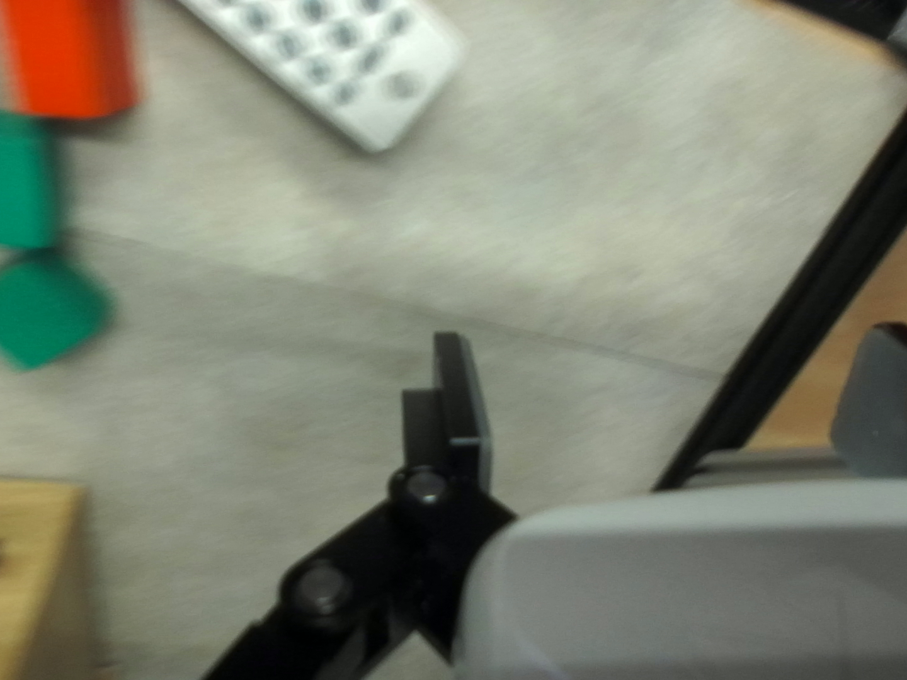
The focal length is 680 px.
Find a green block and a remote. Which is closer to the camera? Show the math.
Green block: pixel (34, 308), depth: about 26.0 cm
Remote: pixel (361, 55), depth: about 22.6 cm
Comparison: 22.6 < 26.0
Answer: remote
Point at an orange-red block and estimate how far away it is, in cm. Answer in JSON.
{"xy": [63, 36], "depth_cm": 20.7}
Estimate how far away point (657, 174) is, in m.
0.286
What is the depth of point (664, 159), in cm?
28.3
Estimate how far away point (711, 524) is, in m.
0.078
